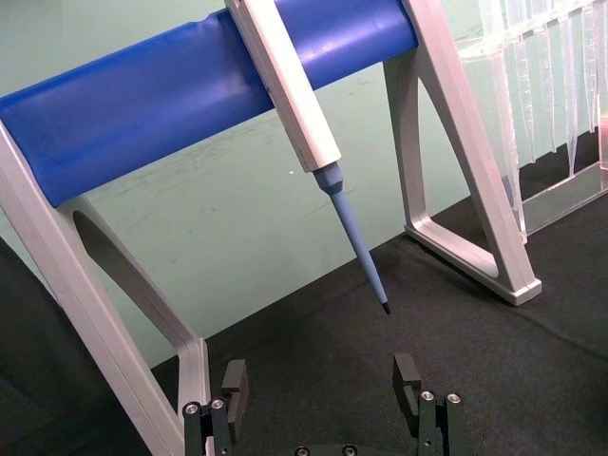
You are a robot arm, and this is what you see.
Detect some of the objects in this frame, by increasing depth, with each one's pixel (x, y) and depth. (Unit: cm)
white and blue pipette: [261, 28]; 20.5 cm
clear plastic pipette: [493, 27]; 29.4 cm
clear plastic pipette: [590, 34]; 34.0 cm
clear plastic pipette: [570, 126]; 41.1 cm

